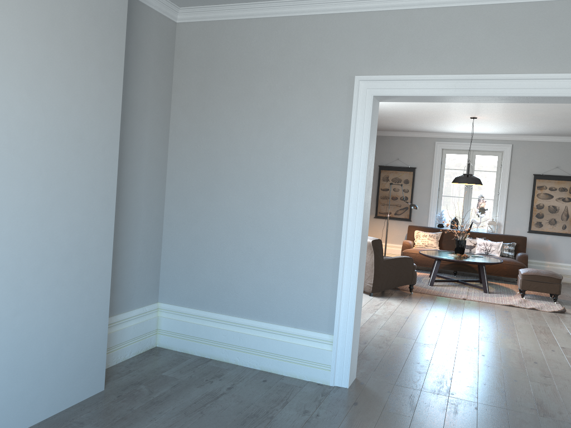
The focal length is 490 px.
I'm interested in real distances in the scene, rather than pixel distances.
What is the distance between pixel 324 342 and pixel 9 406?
1980 millimetres

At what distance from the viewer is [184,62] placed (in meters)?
3.99

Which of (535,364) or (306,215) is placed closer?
(306,215)

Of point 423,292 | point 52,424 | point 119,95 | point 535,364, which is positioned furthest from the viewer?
point 423,292

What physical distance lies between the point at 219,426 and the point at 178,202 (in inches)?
72.7

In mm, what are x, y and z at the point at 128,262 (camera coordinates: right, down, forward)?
(-1181, 391, 3721)

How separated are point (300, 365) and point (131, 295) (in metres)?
1.38

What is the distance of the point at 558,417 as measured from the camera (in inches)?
130

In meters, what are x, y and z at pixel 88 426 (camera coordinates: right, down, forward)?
(-1.08, 1.18, 2.72)

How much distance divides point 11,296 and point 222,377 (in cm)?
160

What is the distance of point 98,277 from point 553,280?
21.3 ft

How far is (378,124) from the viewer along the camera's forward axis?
31.4 feet

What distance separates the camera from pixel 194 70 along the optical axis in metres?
3.95

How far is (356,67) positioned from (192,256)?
1.92 m

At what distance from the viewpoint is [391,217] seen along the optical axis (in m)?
10.5

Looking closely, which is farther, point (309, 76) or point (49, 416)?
point (309, 76)

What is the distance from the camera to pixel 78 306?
9.54 ft

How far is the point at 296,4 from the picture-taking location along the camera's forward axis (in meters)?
3.57

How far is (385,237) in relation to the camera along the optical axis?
10616 mm

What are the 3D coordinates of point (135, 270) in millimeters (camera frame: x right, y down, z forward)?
(-1156, 456, 3802)

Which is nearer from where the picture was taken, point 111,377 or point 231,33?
point 111,377

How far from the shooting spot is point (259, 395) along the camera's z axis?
10.7ft

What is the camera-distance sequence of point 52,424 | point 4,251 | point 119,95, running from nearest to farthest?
point 4,251 < point 52,424 < point 119,95
